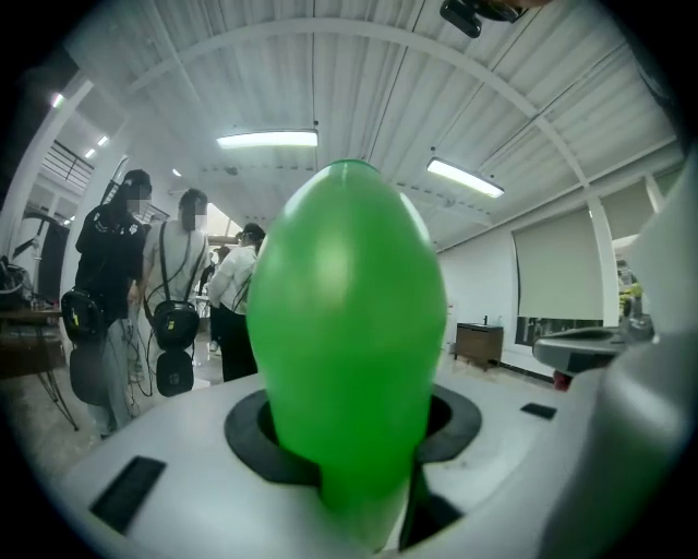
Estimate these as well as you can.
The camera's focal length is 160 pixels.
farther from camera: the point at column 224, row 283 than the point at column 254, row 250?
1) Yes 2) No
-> 2
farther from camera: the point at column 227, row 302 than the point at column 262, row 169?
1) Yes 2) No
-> 2
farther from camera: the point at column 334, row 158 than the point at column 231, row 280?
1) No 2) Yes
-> 2
